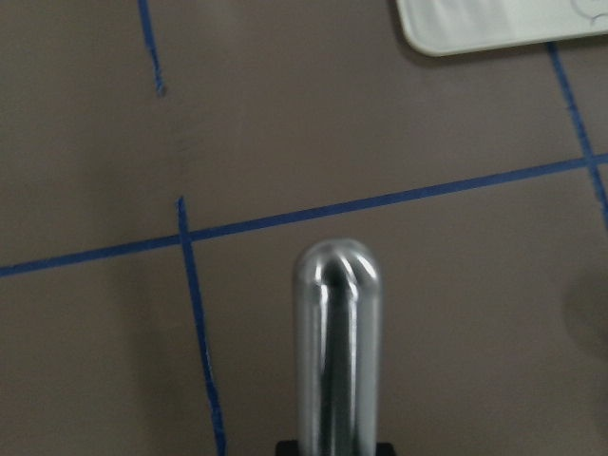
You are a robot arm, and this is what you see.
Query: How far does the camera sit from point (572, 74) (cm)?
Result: 44.0 cm
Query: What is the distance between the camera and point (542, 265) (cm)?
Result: 41.6 cm
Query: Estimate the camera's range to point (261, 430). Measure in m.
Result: 0.399 m
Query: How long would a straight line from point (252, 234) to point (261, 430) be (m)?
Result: 0.179 m
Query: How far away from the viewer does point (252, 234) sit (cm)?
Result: 42.1 cm
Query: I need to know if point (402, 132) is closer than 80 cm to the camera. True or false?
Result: True
